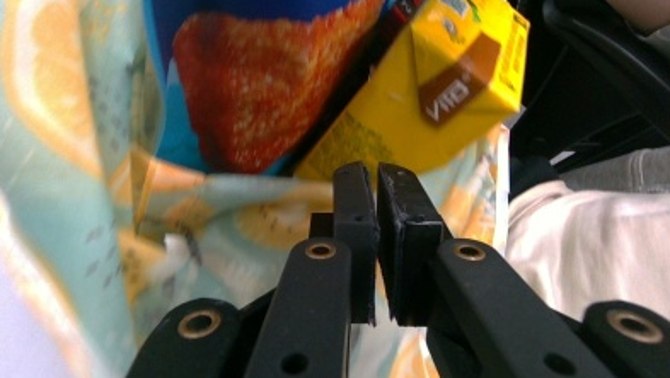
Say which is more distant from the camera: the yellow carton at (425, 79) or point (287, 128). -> point (287, 128)
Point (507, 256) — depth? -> about 25.0 cm
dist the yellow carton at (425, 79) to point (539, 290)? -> about 18.3 cm
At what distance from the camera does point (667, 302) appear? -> about 19.5 cm
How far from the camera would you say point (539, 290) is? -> about 22.8 cm
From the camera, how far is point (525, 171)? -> about 36.4 cm
